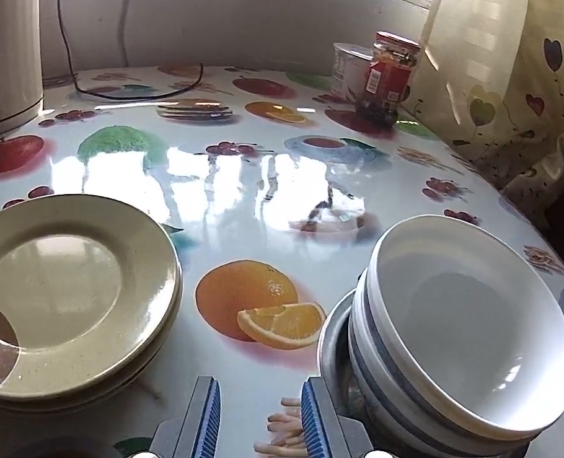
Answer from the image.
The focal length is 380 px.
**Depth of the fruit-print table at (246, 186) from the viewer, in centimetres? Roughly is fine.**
About 33 centimetres

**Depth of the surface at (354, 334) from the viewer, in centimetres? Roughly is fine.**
About 14 centimetres

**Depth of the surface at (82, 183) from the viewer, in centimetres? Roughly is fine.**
About 29 centimetres

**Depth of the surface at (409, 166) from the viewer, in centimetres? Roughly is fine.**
About 45 centimetres

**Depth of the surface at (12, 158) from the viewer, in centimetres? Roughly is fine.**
About 31 centimetres

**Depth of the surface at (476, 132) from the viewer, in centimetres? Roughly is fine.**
About 63 centimetres

